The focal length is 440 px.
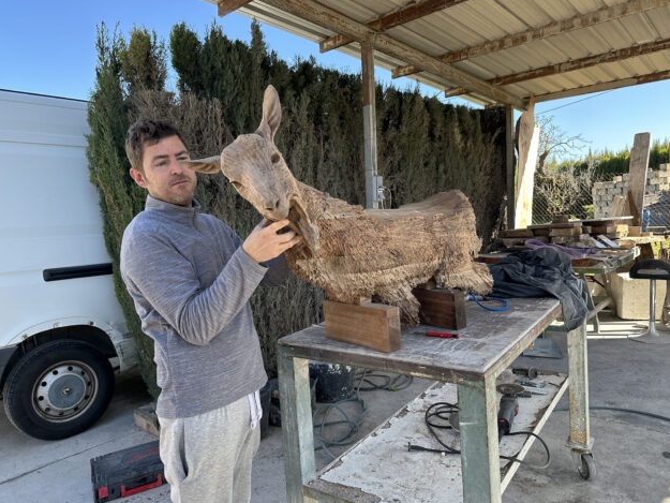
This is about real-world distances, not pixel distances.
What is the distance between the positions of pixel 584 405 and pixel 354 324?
1649 millimetres

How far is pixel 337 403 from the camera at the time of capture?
3.23 meters

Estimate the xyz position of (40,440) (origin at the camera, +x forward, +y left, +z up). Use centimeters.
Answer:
(309, 207, -133)

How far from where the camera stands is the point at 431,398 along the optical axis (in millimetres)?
2422

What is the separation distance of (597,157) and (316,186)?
1318cm

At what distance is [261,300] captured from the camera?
11.9 feet

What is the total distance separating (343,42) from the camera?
442 cm

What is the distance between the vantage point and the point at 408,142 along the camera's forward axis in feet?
17.8

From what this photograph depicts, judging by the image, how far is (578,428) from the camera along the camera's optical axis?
2.37m

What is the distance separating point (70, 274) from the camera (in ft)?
10.2

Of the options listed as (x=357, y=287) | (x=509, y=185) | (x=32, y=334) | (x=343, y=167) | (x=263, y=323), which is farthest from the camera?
(x=509, y=185)

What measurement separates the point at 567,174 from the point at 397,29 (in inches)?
437

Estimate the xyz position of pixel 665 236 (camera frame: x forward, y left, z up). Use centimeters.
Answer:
(588, -443, 20)

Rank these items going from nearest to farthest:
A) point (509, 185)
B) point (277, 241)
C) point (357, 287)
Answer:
point (277, 241), point (357, 287), point (509, 185)

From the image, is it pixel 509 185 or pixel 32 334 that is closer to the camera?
pixel 32 334

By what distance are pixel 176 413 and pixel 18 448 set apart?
258 centimetres

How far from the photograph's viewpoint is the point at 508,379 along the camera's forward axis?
8.66 feet

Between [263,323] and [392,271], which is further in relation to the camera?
[263,323]

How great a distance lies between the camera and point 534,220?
42.1 feet

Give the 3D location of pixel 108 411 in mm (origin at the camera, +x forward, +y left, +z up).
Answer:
(3521, 1811, -1279)

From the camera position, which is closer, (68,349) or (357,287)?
(357,287)

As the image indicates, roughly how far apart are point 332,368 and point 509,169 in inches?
221

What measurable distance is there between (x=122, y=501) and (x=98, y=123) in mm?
2405
